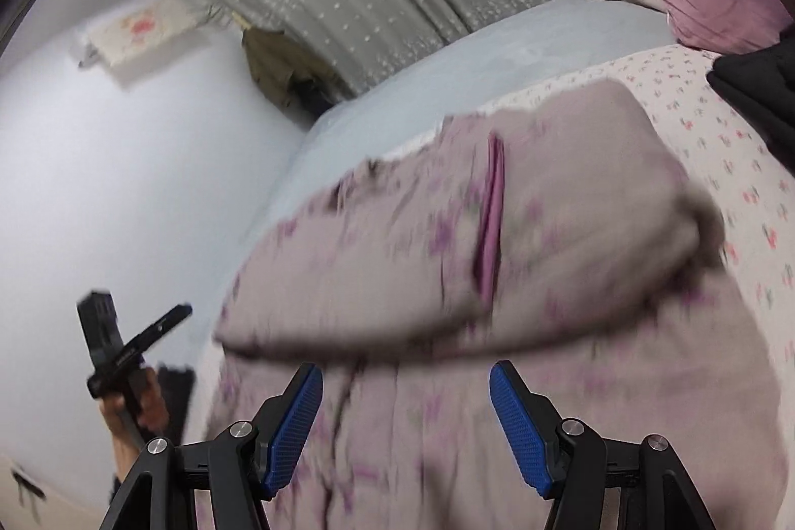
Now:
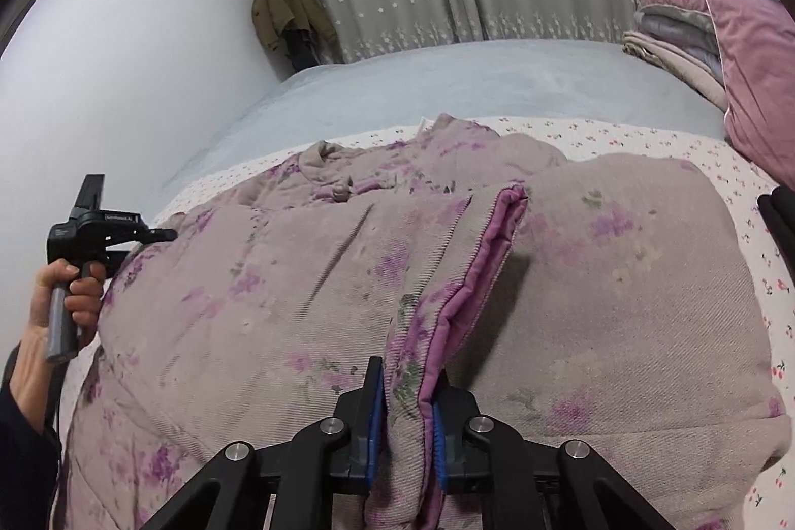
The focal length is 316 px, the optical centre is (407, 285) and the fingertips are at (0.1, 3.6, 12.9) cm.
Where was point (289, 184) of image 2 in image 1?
[353, 200]
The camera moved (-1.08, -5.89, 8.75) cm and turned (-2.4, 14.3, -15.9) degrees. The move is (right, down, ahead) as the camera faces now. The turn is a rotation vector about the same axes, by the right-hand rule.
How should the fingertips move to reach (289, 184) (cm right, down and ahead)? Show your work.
Match in image 1: (353, 200)
Lens distortion: too large to triangulate
Depth by eye: about 29.1 cm
Right of the camera: about -11.9 cm
Down from the camera: about -10.1 cm
From the fingertips = (right, down, depth) - fingertips = (-11.9, -10.1, 29.1) - (0.1, 3.6, 12.9) = (-12.0, -13.7, 16.2) cm
Between the fingers? no
